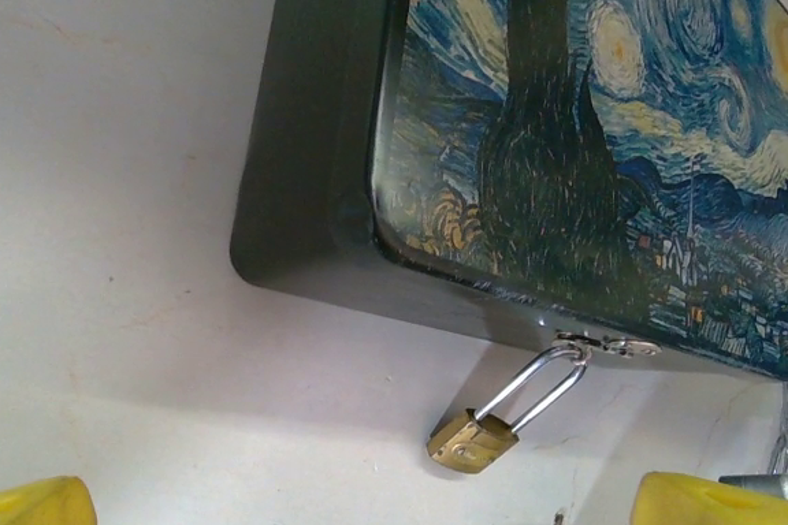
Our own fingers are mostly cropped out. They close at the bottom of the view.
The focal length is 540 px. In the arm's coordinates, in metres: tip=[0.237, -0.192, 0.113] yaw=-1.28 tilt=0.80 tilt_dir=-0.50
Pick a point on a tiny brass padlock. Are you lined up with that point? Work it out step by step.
Tiny brass padlock: pixel (472, 440)
Where the gripper would land if lowered vertically: (182, 431)
Error right in the image ≈ 0.108 m
Error up in the image ≈ -0.012 m
Image right, in the arm's axes = (cos(yaw), sin(yaw)) = (cos(-1.28), sin(-1.28)) = (0.287, -0.958)
Image up, in the arm's axes = (-sin(yaw), cos(yaw)) = (0.958, 0.287)
Move = error right × image right + error up × image up = 0.108 × (0.287, -0.958) + (-0.012) × (0.958, 0.287) = (0.019, -0.107) m
Goal = tip + move = (0.237, -0.192) + (0.019, -0.107) = (0.256, -0.299) m
Length of the move = √(0.019² + (-0.107)²) = 0.109 m
Lined up (within 0.02 m)? 0.109 ≥ 0.02, so no
